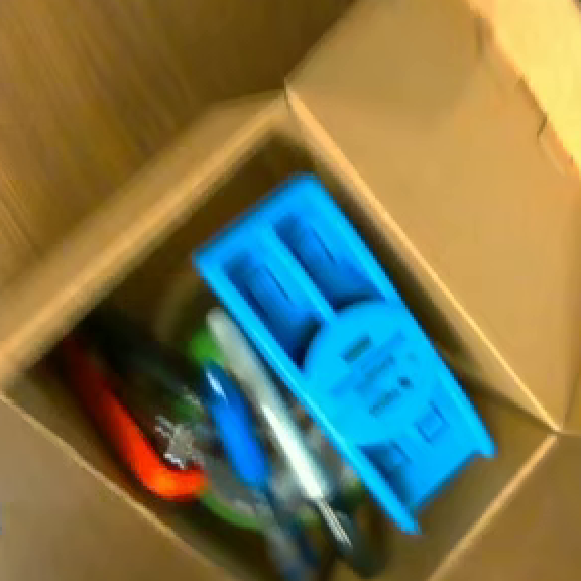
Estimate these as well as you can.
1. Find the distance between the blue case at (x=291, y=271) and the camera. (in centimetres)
That's 23.1 centimetres.
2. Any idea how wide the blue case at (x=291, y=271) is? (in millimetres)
Just about 53 millimetres.
